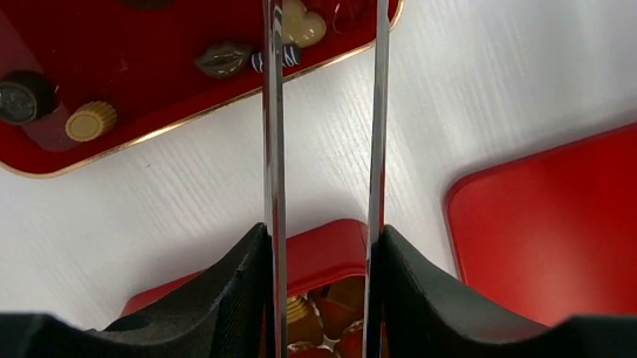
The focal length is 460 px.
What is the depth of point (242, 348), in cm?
8.8
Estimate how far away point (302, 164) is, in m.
0.283
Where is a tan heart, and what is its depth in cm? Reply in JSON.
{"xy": [305, 28], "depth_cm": 24.0}
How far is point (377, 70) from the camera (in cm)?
26.0
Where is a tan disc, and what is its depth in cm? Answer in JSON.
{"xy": [94, 119], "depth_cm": 24.3}
